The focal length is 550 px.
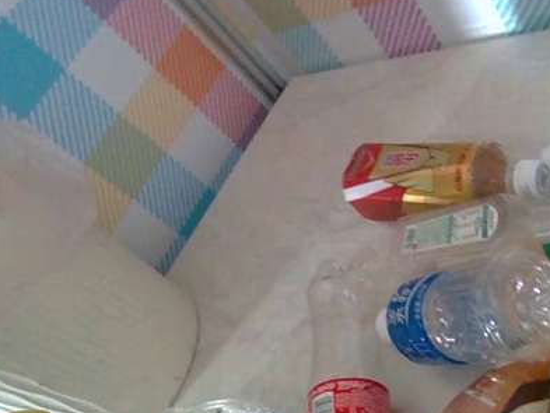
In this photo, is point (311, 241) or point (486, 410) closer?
point (486, 410)

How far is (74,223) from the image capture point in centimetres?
53.8

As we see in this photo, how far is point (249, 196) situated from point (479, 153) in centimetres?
38.1

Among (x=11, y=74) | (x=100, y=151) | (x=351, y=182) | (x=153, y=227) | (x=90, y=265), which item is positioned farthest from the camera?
(x=153, y=227)

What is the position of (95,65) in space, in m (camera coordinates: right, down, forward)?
(-0.241, -0.191, 0.776)

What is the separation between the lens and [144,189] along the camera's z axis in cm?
82.4

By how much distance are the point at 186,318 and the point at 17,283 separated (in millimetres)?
204

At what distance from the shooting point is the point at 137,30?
0.807m

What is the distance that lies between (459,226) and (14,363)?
0.393 metres

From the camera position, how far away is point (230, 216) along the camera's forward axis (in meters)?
0.753

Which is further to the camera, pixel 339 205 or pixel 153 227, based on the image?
pixel 153 227

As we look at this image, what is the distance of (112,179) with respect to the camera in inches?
31.29

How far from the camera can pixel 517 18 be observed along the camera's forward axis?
22.32 inches

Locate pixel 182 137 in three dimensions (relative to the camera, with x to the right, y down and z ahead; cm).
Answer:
(-13.8, -10.3, 85.6)

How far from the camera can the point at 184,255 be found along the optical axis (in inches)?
30.43

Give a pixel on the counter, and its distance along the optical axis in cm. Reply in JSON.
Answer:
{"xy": [301, 156], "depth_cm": 72.2}

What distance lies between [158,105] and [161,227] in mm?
180

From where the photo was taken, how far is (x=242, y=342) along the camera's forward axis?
57.6 cm
